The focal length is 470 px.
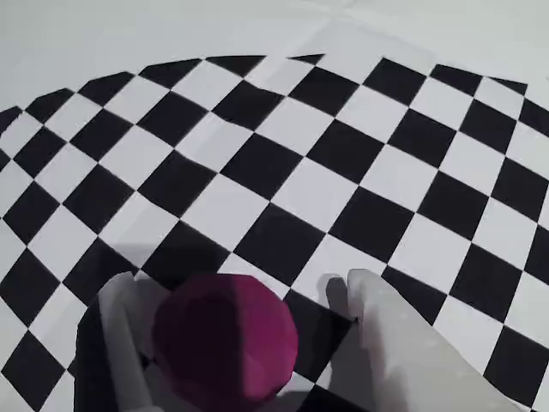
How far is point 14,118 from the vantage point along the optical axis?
0.166 m

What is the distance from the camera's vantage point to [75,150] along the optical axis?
155mm

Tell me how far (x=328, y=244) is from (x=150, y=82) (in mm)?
98

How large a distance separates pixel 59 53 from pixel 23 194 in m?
0.084

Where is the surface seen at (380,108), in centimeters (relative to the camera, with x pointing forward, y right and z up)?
(16.6, 2.6, 3.4)

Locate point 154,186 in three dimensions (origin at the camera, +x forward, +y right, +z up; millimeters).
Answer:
(147, -50, 5)

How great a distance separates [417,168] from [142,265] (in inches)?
3.65

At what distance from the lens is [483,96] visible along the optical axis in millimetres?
172

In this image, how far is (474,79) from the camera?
178 mm

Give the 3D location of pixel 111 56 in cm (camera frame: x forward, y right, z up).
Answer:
(18.5, -8.8, 6.6)

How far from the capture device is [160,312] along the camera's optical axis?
0.099 metres

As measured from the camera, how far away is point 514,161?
0.155 metres

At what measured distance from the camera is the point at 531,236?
0.456 ft

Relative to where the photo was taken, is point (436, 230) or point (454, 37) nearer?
point (436, 230)

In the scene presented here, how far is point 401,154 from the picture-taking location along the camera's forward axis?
0.156 m

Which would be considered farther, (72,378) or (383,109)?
(383,109)

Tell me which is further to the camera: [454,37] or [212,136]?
[454,37]

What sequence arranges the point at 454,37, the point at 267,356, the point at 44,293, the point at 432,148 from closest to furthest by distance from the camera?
1. the point at 267,356
2. the point at 44,293
3. the point at 432,148
4. the point at 454,37

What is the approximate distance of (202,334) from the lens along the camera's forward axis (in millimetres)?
93

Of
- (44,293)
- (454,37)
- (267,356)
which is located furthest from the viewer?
(454,37)

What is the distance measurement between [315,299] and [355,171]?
0.045 metres

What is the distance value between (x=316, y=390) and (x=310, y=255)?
1.57 inches

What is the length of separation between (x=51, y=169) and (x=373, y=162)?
11.7 cm
